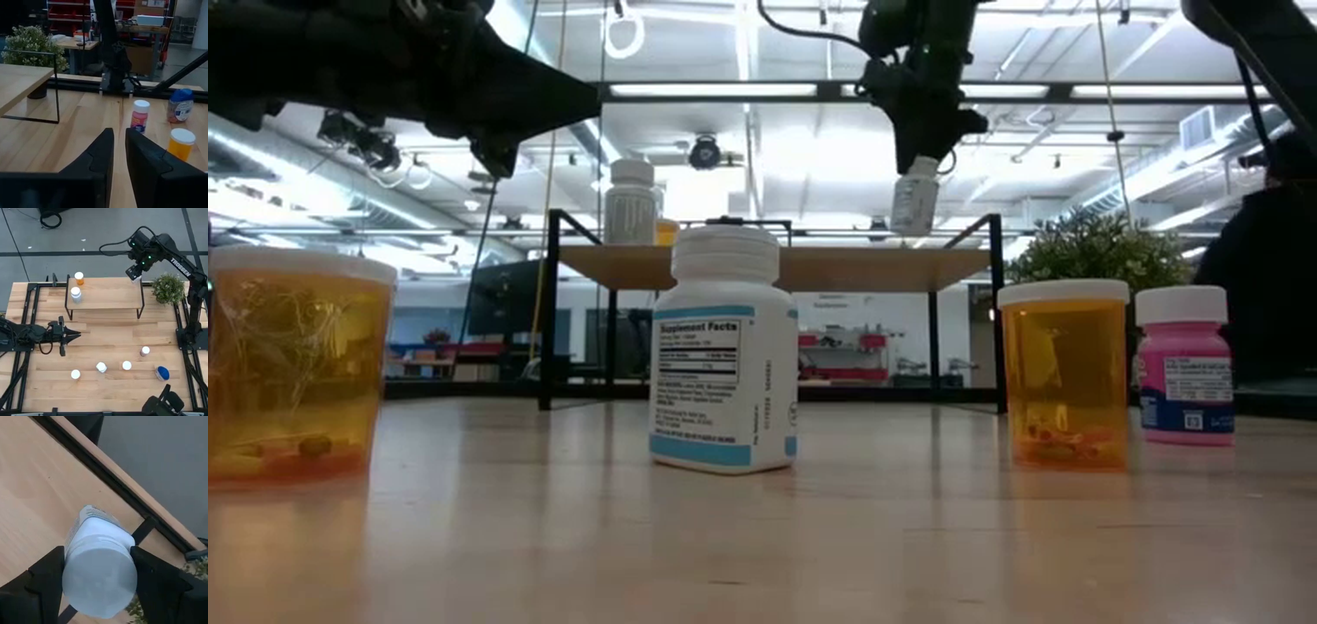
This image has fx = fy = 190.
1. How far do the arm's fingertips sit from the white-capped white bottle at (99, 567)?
22 millimetres
